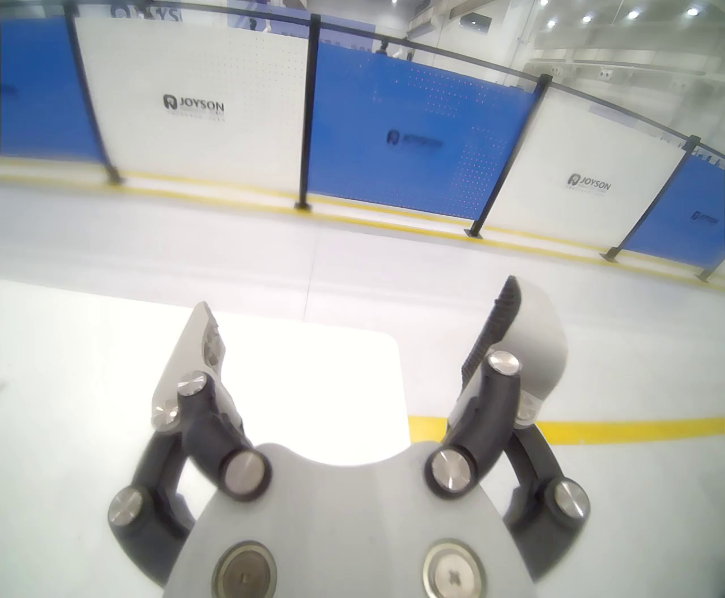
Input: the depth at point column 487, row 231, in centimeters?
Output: 232.9
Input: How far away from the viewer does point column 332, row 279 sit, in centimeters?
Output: 156.2
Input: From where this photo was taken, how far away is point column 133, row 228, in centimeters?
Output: 161.0
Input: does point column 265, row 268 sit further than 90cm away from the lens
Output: yes
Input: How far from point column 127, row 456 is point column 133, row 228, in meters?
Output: 1.808
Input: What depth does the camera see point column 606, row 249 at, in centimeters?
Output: 247.4
